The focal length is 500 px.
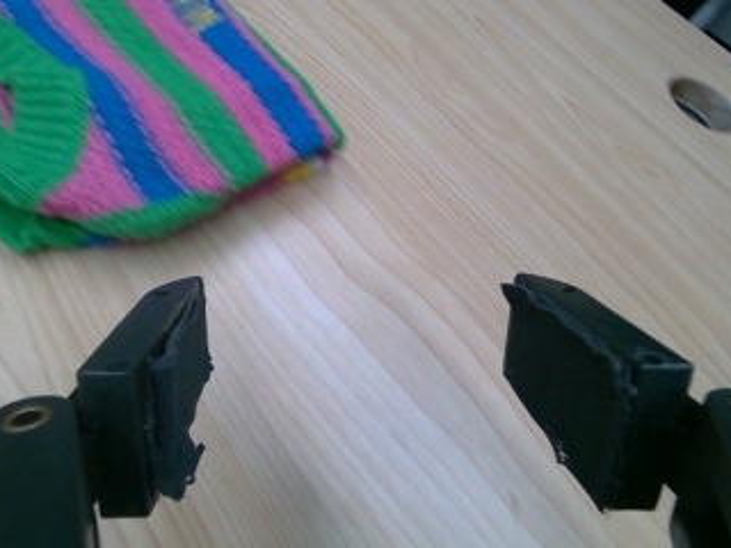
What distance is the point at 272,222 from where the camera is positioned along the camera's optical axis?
0.193m

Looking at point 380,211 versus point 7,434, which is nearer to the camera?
point 7,434

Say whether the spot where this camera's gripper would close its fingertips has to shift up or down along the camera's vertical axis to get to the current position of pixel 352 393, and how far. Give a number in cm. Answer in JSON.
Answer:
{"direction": "down", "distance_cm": 3.5}

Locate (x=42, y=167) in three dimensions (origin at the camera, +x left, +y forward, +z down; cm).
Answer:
(10.3, 14.9, -3.4)

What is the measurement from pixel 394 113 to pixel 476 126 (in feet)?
0.147

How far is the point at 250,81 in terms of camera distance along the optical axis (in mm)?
190

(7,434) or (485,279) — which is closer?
(7,434)

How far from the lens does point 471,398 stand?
18.3cm

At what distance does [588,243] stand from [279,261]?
14.7 cm

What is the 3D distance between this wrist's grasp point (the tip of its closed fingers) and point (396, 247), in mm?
95

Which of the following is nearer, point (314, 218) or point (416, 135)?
point (314, 218)

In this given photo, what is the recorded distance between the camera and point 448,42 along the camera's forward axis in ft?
0.957

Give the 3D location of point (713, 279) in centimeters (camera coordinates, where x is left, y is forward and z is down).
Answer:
(-16.7, 25.6, 0.3)

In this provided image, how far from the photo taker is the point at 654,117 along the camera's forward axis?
317 millimetres

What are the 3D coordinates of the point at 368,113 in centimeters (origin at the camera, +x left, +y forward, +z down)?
(-0.1, 24.1, -7.8)

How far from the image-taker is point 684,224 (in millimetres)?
271

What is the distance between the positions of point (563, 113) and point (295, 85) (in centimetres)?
16.7

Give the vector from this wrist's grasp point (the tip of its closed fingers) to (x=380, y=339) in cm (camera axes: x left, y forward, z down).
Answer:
(-0.7, 7.1, 1.7)

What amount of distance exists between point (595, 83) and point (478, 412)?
0.236 meters

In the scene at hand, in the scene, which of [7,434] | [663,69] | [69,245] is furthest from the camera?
[663,69]

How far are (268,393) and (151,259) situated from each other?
2.50 inches

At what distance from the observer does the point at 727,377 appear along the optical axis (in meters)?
0.225

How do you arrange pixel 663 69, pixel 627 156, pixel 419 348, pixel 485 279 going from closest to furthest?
1. pixel 419 348
2. pixel 485 279
3. pixel 627 156
4. pixel 663 69

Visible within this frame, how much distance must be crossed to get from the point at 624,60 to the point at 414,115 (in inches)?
7.15

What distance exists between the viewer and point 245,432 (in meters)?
0.154

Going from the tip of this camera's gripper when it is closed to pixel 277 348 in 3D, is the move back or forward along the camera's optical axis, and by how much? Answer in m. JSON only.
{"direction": "forward", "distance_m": 0.057}

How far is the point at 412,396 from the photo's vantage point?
0.581 ft
